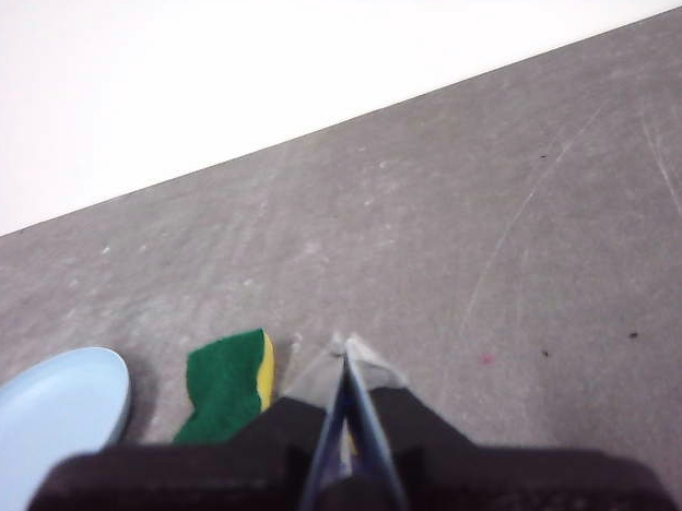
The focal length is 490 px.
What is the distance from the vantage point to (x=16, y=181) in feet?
2.969

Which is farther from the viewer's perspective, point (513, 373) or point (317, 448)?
point (513, 373)

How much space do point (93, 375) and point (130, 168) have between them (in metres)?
0.507

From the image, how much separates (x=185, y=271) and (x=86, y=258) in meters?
0.234

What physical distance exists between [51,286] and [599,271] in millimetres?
682

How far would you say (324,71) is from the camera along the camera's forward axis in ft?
2.478

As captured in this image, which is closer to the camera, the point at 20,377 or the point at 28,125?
the point at 20,377

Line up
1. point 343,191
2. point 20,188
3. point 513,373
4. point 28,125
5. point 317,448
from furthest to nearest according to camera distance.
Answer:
1. point 20,188
2. point 28,125
3. point 343,191
4. point 513,373
5. point 317,448

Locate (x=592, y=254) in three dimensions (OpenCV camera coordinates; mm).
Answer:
(190, 0, 372)

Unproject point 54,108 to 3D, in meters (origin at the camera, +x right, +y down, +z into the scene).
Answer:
(-0.471, -0.242, 0.818)

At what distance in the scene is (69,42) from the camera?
753mm

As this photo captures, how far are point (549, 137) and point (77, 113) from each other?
72.7 cm

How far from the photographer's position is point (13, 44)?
75.8 centimetres

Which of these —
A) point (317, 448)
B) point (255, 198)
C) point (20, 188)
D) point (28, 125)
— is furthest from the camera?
point (20, 188)

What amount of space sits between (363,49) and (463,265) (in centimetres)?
45.2

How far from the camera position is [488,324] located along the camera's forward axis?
14.09 inches

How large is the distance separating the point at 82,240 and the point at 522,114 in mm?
679

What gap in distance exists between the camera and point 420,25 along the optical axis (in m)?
0.707

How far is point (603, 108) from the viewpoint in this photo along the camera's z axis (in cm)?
52.9

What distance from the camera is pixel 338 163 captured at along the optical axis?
67.4cm

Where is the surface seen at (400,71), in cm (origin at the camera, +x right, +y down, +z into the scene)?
(9.0, -28.0, 74.8)

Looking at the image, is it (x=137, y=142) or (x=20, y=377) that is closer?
(x=20, y=377)

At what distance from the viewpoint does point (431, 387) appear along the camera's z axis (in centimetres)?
33.5
